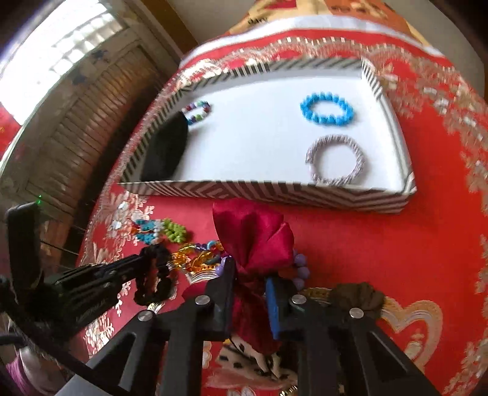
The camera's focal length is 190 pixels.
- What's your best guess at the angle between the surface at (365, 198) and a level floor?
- 89°.
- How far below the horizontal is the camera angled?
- 54°.
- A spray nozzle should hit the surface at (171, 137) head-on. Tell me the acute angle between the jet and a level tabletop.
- 28°.
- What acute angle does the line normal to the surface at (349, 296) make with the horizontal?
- 84°.
